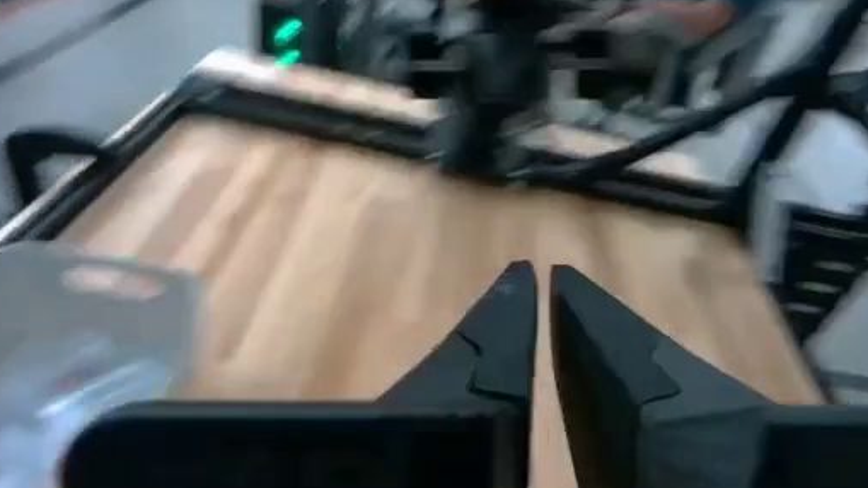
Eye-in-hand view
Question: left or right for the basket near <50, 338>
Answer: That's left.

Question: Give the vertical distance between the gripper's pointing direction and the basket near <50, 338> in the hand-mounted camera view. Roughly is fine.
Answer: Should be 17 centimeters down.

